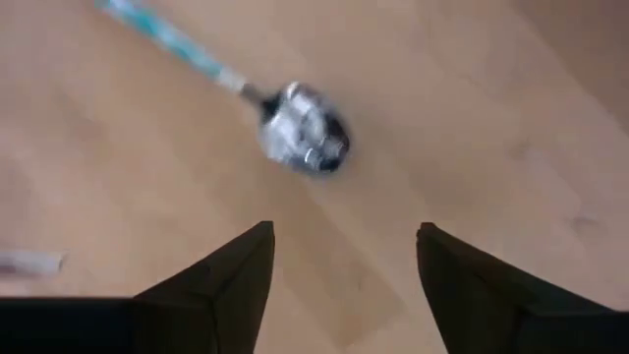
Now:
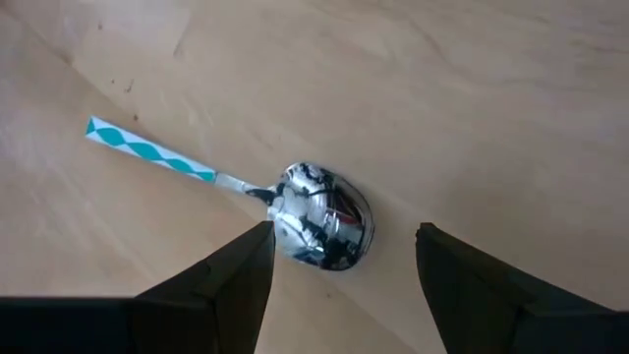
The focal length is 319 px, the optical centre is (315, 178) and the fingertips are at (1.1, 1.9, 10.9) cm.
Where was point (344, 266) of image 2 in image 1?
[320, 173]
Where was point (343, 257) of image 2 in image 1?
[326, 170]
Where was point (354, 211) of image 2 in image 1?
[346, 140]
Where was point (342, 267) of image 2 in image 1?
[318, 173]
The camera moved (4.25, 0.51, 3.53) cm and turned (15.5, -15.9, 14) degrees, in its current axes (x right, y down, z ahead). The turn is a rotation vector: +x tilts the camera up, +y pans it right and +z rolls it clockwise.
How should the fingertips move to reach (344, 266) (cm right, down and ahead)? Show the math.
Same point in image 1: (320, 173)
Lens distortion: small
With the camera's turn undone = (320, 173) rotated by (-15.5, 15.9, -14) degrees = (422, 250)
Shift in x = 422 - 344 = 78 px
Pixels from centre = 422 - 315 = 107 px
Depth = (focal length × move right - pixels from centre × move ahead) / shift = (319 × 4.25 - 107 × 3.53) / 78 = (1355.75 - 377.71) / 78 = 978.04 / 78 = 12.5 cm
Right of the camera = (x - centre x) × depth / focal length = (344 - 315) × 12.5 / 319 = 1.1 cm
Down from the camera = (y - centre y) × depth / focal length = (266 - 178) × 12.5 / 319 = 3.4 cm
From the fingertips = (right, down, depth) - fingertips = (1.1, 3.4, 12.5) - (1.1, 1.9, 10.9) = (0.0, 1.5, 1.6) cm
Between the fingers? no
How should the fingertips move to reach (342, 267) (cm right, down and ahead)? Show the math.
Same point in image 1: (318, 173)
Lens distortion: small
With the camera's turn undone = (318, 173) rotated by (-15.5, 15.9, -14) degrees = (420, 250)
Shift in x = 420 - 342 = 78 px
Pixels from centre = 420 - 315 = 105 px
Depth = (focal length × move right - pixels from centre × move ahead) / shift = (319 × 4.25 - 105 × 3.53) / 78 = (1355.75 - 370.65) / 78 = 985.1 / 78 = 12.6 cm
Right of the camera = (x - centre x) × depth / focal length = (342 - 315) × 12.6 / 319 = 1.1 cm
Down from the camera = (y - centre y) × depth / focal length = (267 - 178) × 12.6 / 319 = 3.5 cm
From the fingertips = (right, down, depth) - fingertips = (1.1, 3.5, 12.6) - (1.1, 1.9, 10.9) = (0.0, 1.6, 1.7) cm
Between the fingers? no
